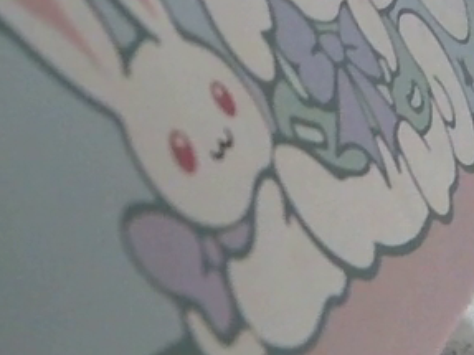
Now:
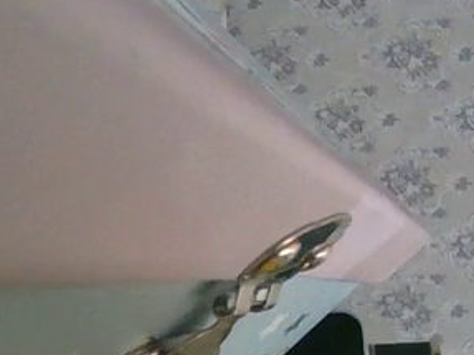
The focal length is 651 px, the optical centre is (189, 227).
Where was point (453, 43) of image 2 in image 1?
out of view
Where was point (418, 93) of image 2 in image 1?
out of view
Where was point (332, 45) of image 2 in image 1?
out of view
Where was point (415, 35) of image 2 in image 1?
out of view
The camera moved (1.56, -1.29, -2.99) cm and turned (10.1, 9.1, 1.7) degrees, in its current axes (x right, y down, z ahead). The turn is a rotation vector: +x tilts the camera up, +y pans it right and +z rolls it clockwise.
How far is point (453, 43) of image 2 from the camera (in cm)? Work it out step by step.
Match in image 1: out of view, so can't triangulate
Depth ≈ 58.4 cm
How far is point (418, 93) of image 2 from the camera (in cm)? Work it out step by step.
Match in image 1: out of view, so can't triangulate
Depth ≈ 59.5 cm
